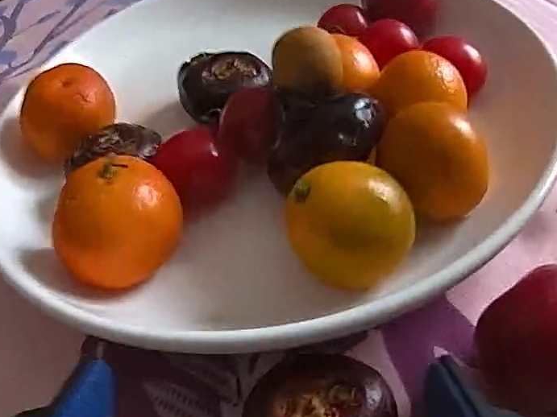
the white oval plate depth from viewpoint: 162 mm
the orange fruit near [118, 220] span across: 42 mm
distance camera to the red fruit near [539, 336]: 107 mm
